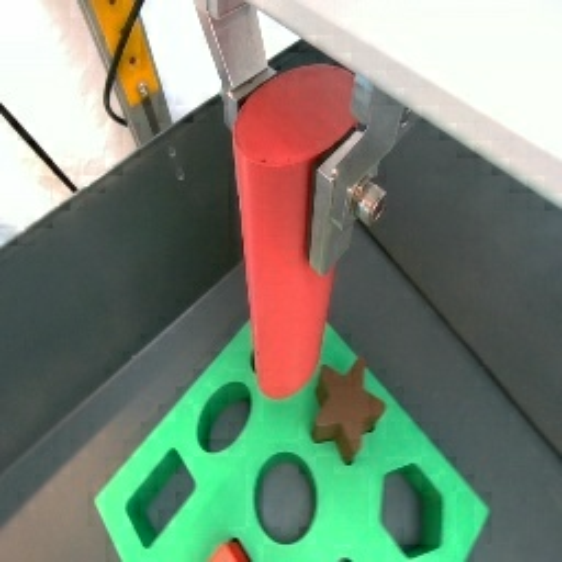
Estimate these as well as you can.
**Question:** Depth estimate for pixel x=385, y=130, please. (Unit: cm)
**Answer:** roughly 10.6 cm

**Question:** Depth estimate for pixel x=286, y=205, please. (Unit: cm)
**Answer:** roughly 12.6 cm

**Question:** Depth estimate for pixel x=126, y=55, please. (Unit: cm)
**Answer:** roughly 30.0 cm

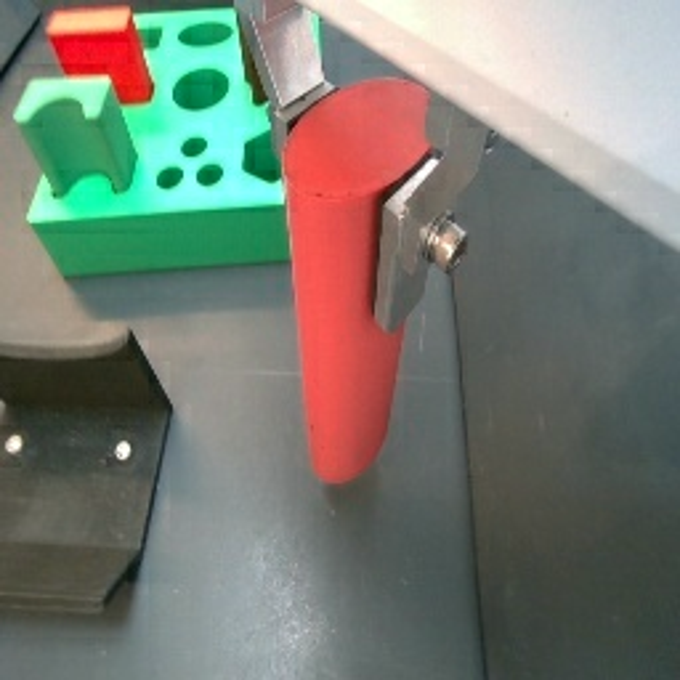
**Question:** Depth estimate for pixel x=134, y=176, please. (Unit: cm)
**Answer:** roughly 32.9 cm

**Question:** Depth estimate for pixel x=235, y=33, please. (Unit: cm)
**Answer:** roughly 41.7 cm

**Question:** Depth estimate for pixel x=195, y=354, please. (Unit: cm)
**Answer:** roughly 31.9 cm

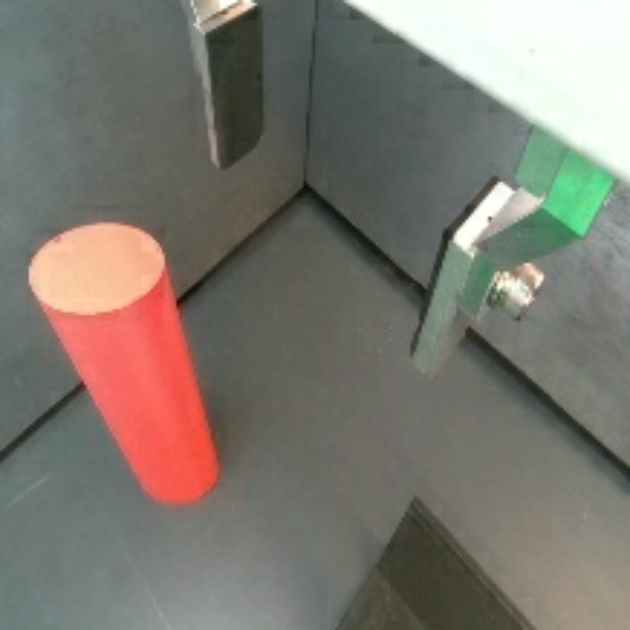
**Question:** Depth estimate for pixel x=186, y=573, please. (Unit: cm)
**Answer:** roughly 26.4 cm

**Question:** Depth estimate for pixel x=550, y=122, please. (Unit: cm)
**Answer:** roughly 7.0 cm

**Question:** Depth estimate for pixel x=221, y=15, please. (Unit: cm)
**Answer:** roughly 11.3 cm

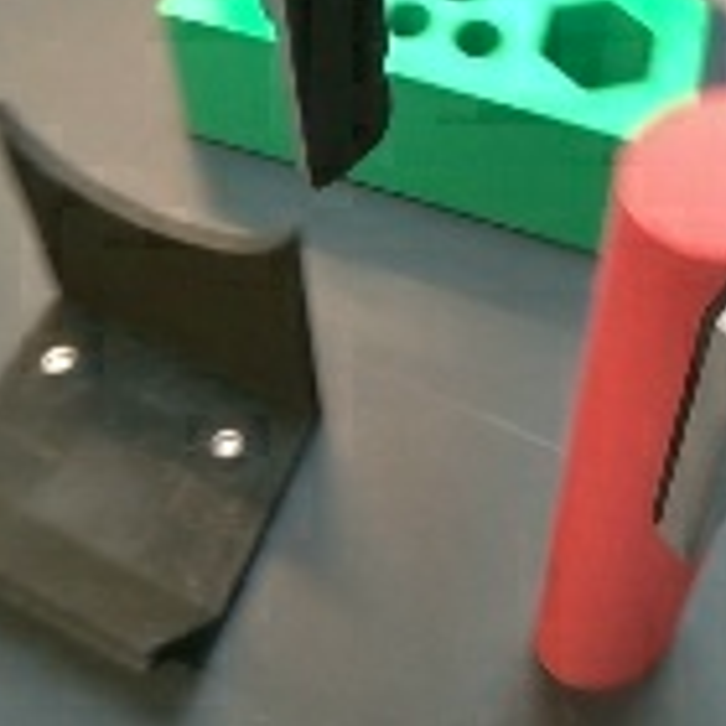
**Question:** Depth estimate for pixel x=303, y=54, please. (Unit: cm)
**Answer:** roughly 15.6 cm

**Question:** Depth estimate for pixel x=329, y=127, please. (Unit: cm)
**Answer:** roughly 16.8 cm

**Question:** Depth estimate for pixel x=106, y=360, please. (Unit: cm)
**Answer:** roughly 33.4 cm

